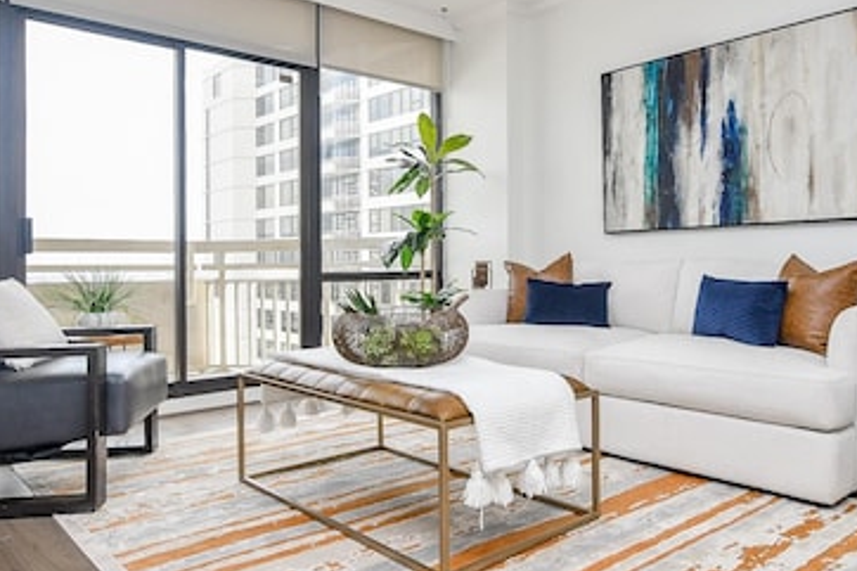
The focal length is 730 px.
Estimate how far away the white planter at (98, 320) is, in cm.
400.8
